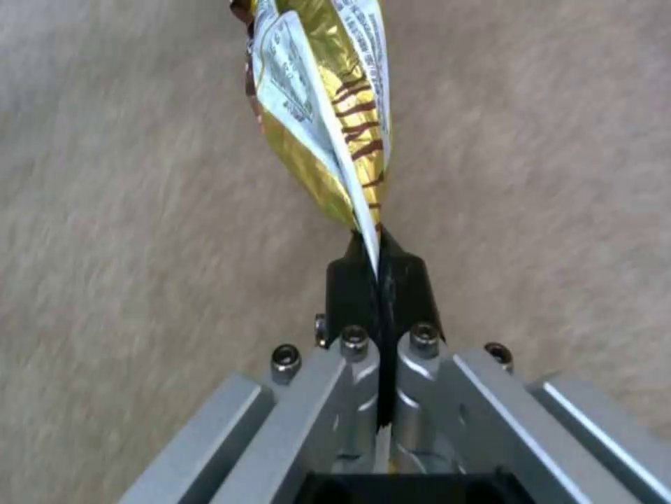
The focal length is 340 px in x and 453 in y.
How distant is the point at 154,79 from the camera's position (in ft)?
0.96

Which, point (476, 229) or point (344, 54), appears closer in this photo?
point (344, 54)

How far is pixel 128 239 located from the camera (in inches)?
9.29

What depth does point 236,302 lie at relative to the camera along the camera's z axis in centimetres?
21.8

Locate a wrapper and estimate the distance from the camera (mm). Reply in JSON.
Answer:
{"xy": [328, 119], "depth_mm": 122}

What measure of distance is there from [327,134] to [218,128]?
17.9cm

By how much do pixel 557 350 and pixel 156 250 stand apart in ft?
0.86

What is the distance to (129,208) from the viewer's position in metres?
0.24

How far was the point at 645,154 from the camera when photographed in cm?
25.6

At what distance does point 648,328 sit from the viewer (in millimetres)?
209

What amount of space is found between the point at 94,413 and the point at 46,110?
0.676 ft

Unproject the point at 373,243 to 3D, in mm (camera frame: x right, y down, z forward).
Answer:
(13, -2, 121)

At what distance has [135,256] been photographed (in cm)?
23.1

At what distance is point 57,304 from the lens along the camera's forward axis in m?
0.22

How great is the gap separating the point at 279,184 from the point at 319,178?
0.422ft

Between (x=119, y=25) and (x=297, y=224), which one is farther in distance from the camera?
(x=119, y=25)

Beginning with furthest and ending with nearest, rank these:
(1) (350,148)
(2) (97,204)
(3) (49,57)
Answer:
(3) (49,57), (2) (97,204), (1) (350,148)

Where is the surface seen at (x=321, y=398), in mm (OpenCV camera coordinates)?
(-3, 23, 73)
